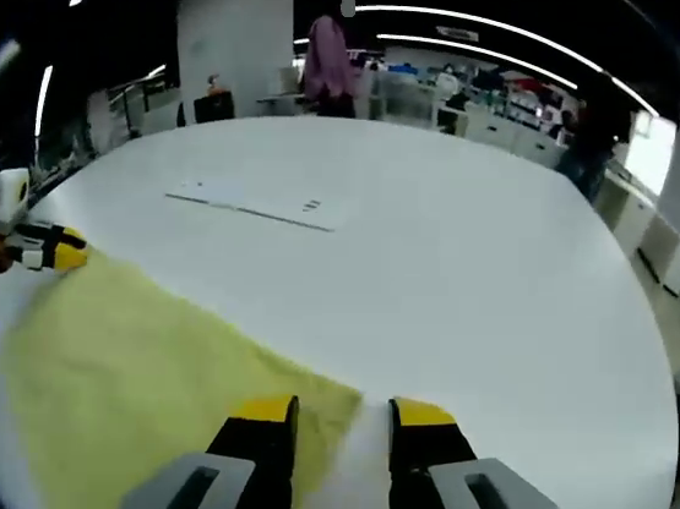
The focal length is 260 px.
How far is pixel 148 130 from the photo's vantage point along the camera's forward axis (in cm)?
130.6

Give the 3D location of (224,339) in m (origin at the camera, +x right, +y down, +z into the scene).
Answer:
(-0.069, 0.050, 0.139)

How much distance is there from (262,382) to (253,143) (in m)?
0.52

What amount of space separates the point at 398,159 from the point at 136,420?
1.495 ft

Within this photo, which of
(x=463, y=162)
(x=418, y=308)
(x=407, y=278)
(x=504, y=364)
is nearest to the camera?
(x=504, y=364)

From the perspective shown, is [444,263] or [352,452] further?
[444,263]

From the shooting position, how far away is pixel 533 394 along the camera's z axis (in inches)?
4.19

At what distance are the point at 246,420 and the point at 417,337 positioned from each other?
107 millimetres

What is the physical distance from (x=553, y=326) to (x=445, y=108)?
203.0 cm

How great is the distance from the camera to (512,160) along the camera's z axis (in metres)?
0.52

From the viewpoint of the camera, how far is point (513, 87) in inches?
137.15

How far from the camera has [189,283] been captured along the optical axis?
0.18 metres

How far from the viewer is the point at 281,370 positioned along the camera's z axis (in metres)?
0.13

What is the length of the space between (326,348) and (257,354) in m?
0.04

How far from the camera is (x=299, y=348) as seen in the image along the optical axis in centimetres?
14.1

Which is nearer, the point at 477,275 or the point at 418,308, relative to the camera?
the point at 418,308

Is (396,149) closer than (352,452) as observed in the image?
No

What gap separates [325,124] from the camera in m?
0.66

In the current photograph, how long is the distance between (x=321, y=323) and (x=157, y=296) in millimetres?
133

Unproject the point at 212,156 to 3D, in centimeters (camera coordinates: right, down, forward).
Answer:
(-26.1, -21.0, 46.6)

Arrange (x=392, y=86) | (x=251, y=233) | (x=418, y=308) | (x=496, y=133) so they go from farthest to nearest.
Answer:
(x=392, y=86), (x=496, y=133), (x=251, y=233), (x=418, y=308)

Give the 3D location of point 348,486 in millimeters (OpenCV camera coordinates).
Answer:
(4, 101, 80)

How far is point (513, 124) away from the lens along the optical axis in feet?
4.82
